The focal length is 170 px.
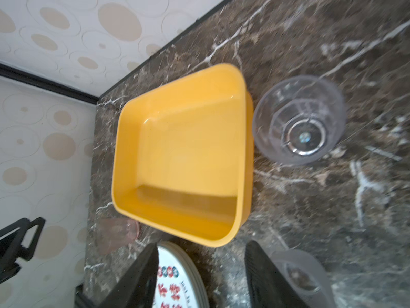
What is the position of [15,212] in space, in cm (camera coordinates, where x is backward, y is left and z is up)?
(-56.6, 63.4, -18.2)

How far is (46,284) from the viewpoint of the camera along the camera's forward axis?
60.7 centimetres

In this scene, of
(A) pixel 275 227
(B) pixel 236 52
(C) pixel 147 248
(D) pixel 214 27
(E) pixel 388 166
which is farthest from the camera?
(D) pixel 214 27

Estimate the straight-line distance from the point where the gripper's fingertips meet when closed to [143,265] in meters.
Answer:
0.032

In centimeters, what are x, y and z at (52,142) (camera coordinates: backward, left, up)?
(-66.4, 59.7, 4.2)

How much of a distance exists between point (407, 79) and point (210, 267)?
1.199ft

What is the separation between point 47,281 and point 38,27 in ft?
2.511

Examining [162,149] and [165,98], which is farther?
[162,149]

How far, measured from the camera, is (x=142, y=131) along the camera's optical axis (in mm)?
465

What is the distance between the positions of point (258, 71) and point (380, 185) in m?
0.219

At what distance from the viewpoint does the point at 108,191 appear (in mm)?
593

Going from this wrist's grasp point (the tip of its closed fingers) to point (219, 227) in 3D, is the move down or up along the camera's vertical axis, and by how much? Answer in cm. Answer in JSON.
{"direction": "down", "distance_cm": 6.0}

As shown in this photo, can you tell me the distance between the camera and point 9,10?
0.406 meters

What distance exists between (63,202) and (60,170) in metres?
0.119

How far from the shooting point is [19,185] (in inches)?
22.88

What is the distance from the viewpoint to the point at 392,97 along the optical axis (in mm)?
196

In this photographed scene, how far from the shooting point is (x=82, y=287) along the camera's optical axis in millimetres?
662

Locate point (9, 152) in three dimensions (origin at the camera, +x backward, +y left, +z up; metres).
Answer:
(-0.571, 0.661, 0.004)

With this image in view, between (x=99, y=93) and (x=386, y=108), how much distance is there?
0.897m

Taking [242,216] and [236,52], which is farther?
[236,52]

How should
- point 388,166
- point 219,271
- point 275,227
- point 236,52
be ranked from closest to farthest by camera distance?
point 388,166, point 275,227, point 219,271, point 236,52

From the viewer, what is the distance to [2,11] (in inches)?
16.03

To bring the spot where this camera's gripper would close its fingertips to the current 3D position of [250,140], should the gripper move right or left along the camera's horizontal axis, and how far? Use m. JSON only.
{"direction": "right", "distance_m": 0.067}

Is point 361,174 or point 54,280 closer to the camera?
point 361,174

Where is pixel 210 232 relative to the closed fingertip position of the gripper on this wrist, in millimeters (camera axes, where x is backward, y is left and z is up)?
(-167, -10, -60)

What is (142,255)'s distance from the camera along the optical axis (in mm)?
81

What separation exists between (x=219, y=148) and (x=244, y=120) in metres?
0.109
